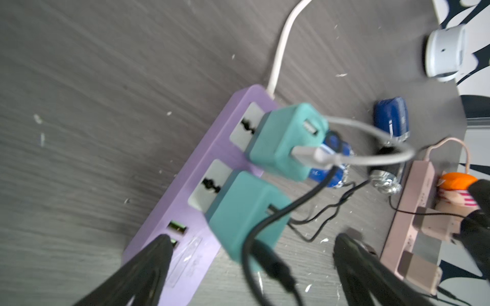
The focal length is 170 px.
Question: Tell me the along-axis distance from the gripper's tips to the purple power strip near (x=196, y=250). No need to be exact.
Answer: Roughly 0.01 m ahead of the tips.

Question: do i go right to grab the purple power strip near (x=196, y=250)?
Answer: no

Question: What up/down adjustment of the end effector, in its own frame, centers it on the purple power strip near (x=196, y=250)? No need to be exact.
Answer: Shift 0.02 m down.

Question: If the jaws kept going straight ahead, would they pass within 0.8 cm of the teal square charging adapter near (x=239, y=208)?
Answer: no

